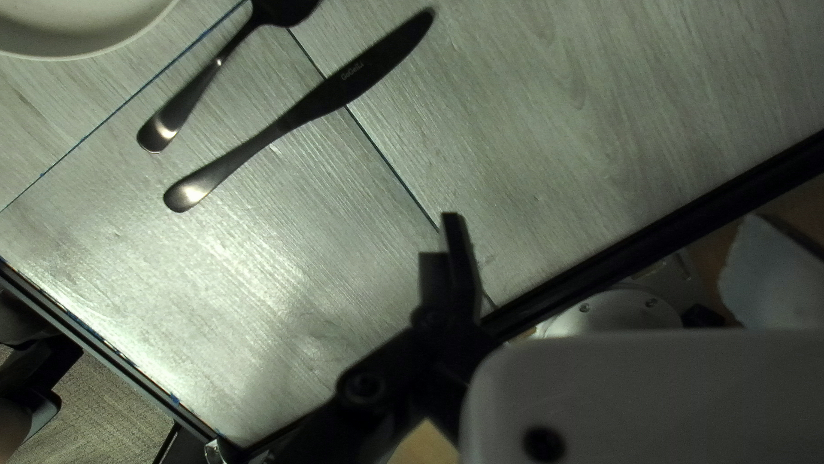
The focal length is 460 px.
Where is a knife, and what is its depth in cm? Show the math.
Pixel: (370, 66)
Endpoints: (169, 208), (430, 25)
Size in pixels = √((430 - 169)² + (208 - 25)²) = 319 px
Physical size ≈ 24.0 cm
Depth = focal length · physical size / size in pixels = 460 · 24.0 / 319 = 34.6 cm
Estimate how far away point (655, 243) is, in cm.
37.2
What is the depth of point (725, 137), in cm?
34.3
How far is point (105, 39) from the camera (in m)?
0.293
